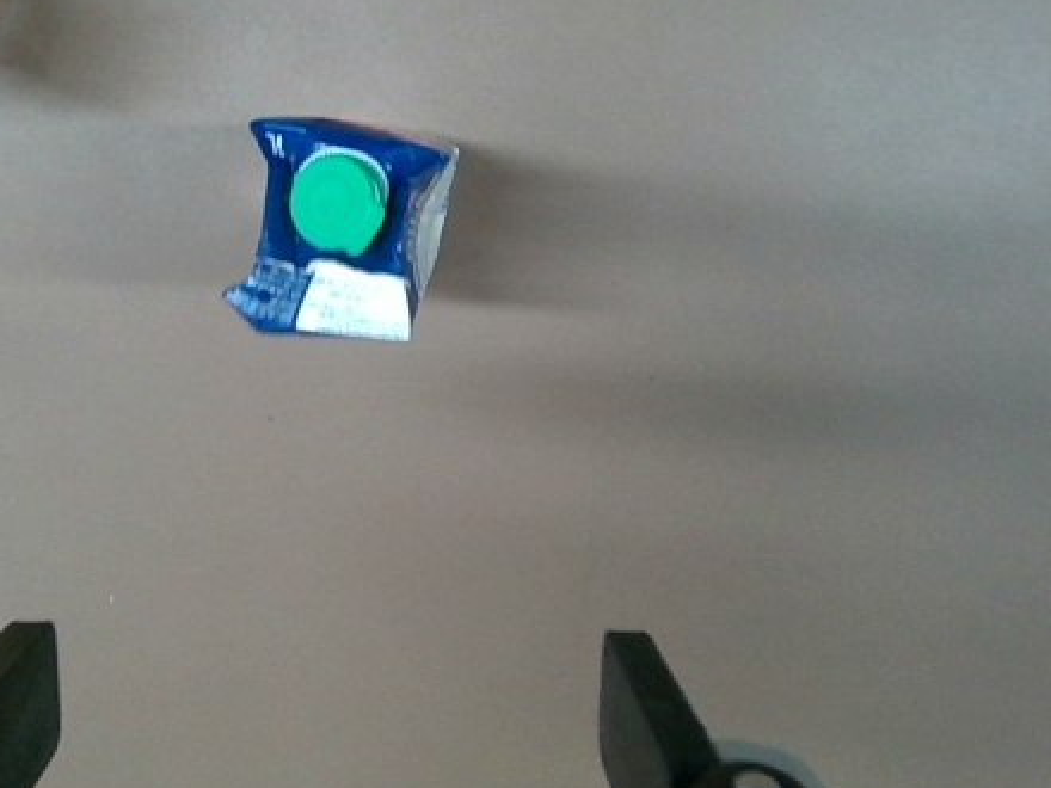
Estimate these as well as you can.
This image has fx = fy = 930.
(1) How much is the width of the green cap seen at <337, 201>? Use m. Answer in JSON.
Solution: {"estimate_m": 0.032}
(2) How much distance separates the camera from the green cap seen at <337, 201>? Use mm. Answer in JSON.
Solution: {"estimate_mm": 305}
